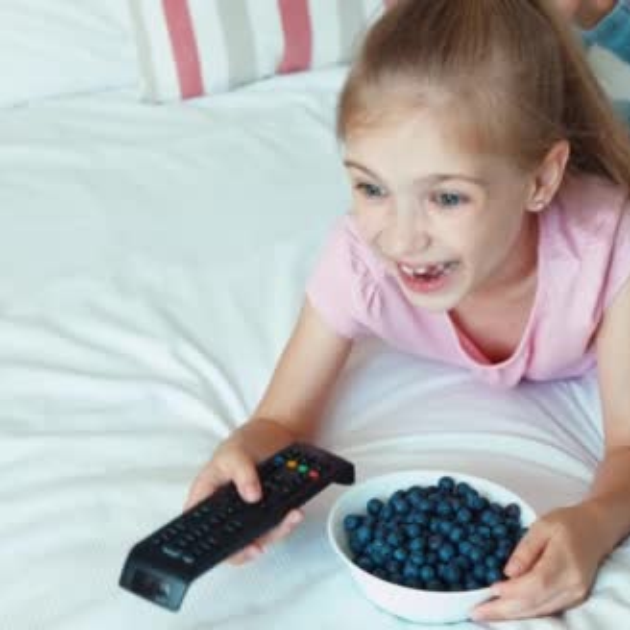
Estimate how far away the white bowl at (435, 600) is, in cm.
76.9
